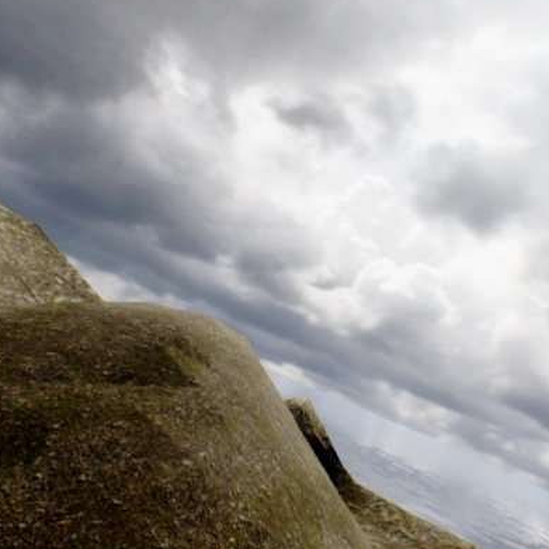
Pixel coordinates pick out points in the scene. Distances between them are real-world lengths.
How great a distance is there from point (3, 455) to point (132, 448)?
141 cm

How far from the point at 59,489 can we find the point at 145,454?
1.03m

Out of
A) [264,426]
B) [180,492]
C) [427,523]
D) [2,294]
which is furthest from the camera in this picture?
[2,294]

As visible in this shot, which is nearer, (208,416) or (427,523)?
(208,416)

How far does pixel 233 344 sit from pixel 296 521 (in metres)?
4.29

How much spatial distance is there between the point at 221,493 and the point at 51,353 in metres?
3.60

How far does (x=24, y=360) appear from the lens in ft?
25.4

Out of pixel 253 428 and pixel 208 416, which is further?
pixel 253 428

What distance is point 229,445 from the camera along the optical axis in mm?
7378

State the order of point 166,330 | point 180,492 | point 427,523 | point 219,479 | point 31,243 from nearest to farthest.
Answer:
point 180,492, point 219,479, point 166,330, point 427,523, point 31,243

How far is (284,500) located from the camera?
24.1 feet

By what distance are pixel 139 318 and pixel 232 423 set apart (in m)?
2.99

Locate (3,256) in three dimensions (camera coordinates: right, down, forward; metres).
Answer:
(-19.05, -1.67, 34.81)

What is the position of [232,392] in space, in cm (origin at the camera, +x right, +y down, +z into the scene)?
(-68, 203, 861)

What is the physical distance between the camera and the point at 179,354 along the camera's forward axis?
875 cm

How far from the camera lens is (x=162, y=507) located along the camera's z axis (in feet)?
19.7

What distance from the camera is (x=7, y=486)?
5.75 metres

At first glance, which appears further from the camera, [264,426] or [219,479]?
[264,426]

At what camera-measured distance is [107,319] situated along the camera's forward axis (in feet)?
30.6

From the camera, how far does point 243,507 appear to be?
6611 mm

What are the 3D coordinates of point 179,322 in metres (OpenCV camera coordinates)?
(-1.90, 0.90, 9.84)

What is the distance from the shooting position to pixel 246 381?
9.51m

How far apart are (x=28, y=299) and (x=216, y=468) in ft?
101
